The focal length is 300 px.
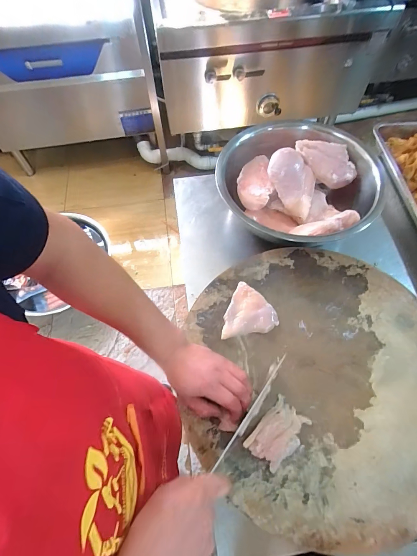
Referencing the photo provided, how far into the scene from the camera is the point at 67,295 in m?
0.38

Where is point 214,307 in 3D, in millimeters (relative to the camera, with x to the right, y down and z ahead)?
(11, 53, 544)

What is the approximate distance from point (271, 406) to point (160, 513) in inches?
8.68

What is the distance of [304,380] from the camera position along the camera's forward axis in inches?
19.02

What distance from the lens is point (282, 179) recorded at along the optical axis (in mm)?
659

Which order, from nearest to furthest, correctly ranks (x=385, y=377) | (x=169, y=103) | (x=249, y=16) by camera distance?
(x=385, y=377) → (x=249, y=16) → (x=169, y=103)

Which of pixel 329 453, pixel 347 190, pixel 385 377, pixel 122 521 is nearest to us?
pixel 122 521

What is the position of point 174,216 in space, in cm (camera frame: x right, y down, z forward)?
(-20.3, -36.6, 174.2)

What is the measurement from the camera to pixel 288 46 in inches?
46.92

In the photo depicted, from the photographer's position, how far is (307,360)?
49.6 centimetres

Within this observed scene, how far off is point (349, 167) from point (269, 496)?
2.146ft

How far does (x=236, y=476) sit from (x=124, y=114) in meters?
1.81

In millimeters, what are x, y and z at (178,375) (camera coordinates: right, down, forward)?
(-44, 142, 434)

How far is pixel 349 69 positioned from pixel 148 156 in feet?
3.78

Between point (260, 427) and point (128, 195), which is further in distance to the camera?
point (128, 195)

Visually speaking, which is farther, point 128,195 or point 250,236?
point 128,195

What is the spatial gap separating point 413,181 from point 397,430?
1.854ft

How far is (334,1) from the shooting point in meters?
1.08

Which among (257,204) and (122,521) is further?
(257,204)

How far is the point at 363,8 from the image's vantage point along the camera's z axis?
1084mm

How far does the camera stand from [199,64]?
1.26 m

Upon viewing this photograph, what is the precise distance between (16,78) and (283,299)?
5.944ft

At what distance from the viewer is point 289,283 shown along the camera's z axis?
22.17 inches
